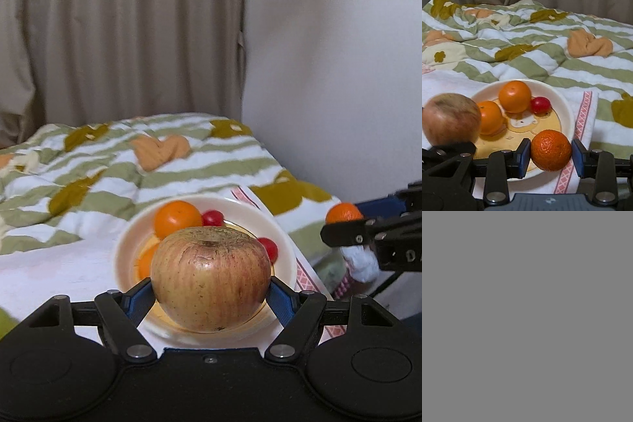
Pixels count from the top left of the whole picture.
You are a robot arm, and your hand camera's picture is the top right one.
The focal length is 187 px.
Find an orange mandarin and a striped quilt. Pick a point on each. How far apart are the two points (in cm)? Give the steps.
Orange mandarin: at (551, 154), depth: about 12.8 cm
Striped quilt: at (547, 45), depth: about 77.7 cm
Gap across the image: about 26.8 cm
Depth gap = 77.7 - 12.8 = 64.9 cm
Total distance = sqrt(gap across the image^2 + depth gap^2) = sqrt(26.8^2 + 64.9^2) = 70.2 cm
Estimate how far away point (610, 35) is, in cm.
93.0
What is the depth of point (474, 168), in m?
0.089
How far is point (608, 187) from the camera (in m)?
0.064
